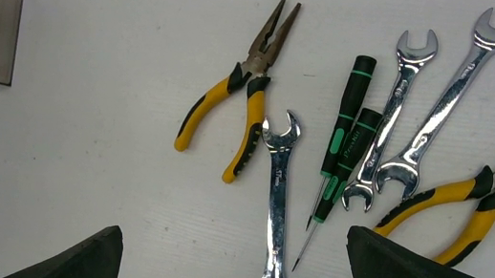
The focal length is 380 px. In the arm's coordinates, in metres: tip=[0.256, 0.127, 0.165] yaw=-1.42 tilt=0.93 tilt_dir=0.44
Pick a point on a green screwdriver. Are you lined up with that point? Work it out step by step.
Green screwdriver: at (359, 139)
Spot straight below the gripper: (310, 212)
Error right in the image ≈ 0.041 m
Error up in the image ≈ 0.057 m
Image right, in the arm's axes = (cos(yaw), sin(yaw)) = (cos(-1.42), sin(-1.42)) = (0.150, -0.989)
Image up, in the arm's axes = (-sin(yaw), cos(yaw)) = (0.989, 0.150)
Move = error right · image right + error up · image up = 0.041 · (0.150, -0.989) + 0.057 · (0.989, 0.150) = (0.063, -0.032) m
Target = tip + move = (0.256, 0.127) + (0.063, -0.032) = (0.319, 0.095) m
Length of the move = √(0.063² + (-0.032)²) = 0.071 m
Lined up (within 0.02 m)? 0.071 ≥ 0.02, so no
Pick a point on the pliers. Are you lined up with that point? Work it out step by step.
Pliers: at (262, 54)
Spot straight below the gripper: (310, 212)
Error right in the image ≈ -0.036 m
Error up in the image ≈ 0.134 m
Image right, in the arm's axes = (cos(yaw), sin(yaw)) = (cos(-1.42), sin(-1.42)) = (0.150, -0.989)
Image up, in the arm's axes = (-sin(yaw), cos(yaw)) = (0.989, 0.150)
Move = error right · image right + error up · image up = -0.036 · (0.150, -0.989) + 0.134 · (0.989, 0.150) = (0.127, 0.056) m
Target = tip + move = (0.256, 0.127) + (0.127, 0.056) = (0.383, 0.183) m
Length of the move = √(0.127² + 0.056²) = 0.139 m
Lined up (within 0.02 m)? 0.139 ≥ 0.02, so no
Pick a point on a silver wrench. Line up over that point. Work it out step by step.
Silver wrench: at (412, 59)
Spot straight below the gripper: (310, 212)
Error right in the image ≈ 0.080 m
Error up in the image ≈ 0.118 m
Image right, in the arm's axes = (cos(yaw), sin(yaw)) = (cos(-1.42), sin(-1.42)) = (0.150, -0.989)
Image up, in the arm's axes = (-sin(yaw), cos(yaw)) = (0.989, 0.150)
Move = error right · image right + error up · image up = 0.080 · (0.150, -0.989) + 0.118 · (0.989, 0.150) = (0.129, -0.061) m
Target = tip + move = (0.256, 0.127) + (0.129, -0.061) = (0.385, 0.066) m
Length of the move = √(0.129² + (-0.061)²) = 0.143 m
Lined up before the move (within 0.02 m)? 0.143 ≥ 0.02, so no
